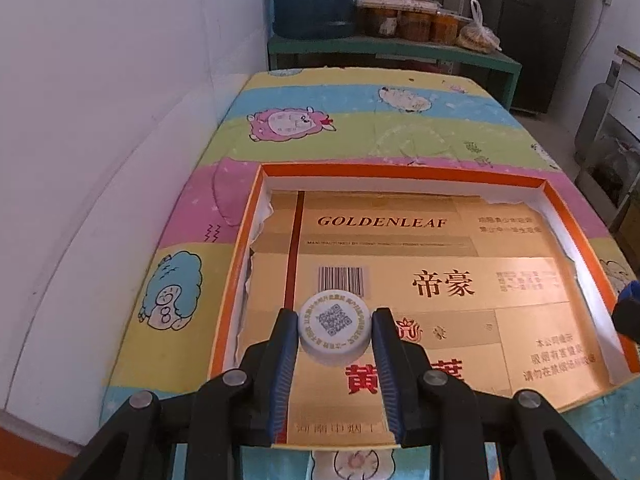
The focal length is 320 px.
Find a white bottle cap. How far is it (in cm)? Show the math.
Pixel: (335, 321)
Edges: (334, 289), (334, 365)
Size in pixels = 365 − 289 = 76 px
True size ≈ 3.0 cm
Depth = focal length × true size ÷ size in pixels = 320 × 3.0 ÷ 76 = 12.6 cm
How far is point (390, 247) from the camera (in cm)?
24.9
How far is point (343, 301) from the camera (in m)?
0.124
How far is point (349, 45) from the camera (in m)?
0.790
